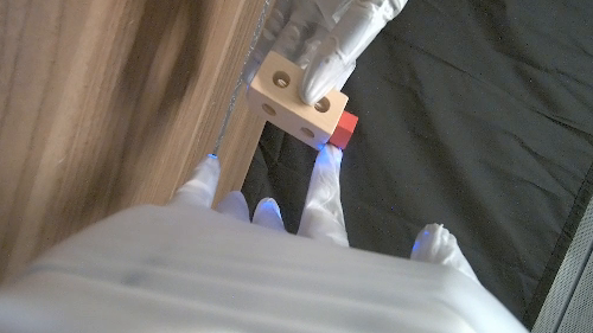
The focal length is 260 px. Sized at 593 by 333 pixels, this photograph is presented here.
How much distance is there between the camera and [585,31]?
66.1 cm

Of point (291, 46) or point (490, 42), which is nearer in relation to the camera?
point (291, 46)

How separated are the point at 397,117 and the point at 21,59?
0.666 m

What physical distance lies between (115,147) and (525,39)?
2.903ft

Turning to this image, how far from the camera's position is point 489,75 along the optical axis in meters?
0.666

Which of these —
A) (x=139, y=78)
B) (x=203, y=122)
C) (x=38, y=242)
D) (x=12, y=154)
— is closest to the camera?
(x=12, y=154)

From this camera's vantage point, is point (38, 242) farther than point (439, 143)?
No

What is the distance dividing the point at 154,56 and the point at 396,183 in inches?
23.35

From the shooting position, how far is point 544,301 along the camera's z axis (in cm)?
65.5

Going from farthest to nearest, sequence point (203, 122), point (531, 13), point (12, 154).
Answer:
point (531, 13), point (203, 122), point (12, 154)

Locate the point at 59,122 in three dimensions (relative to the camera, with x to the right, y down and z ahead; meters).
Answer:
(-0.148, -0.025, 0.167)

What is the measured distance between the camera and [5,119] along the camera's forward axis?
0.139 metres

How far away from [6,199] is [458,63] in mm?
809

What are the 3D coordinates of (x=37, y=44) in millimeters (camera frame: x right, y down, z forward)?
(-136, -59, 142)

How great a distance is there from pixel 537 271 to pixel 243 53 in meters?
0.844

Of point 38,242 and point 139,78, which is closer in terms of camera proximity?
point 38,242

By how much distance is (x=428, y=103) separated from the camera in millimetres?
669

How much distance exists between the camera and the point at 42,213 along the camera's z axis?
0.175m

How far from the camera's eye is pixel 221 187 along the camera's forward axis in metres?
0.508

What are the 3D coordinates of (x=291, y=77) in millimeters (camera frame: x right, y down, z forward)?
(-3, -55, 181)

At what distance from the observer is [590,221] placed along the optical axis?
1.164 meters

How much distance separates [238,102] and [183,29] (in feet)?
0.649

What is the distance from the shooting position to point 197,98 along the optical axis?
315mm
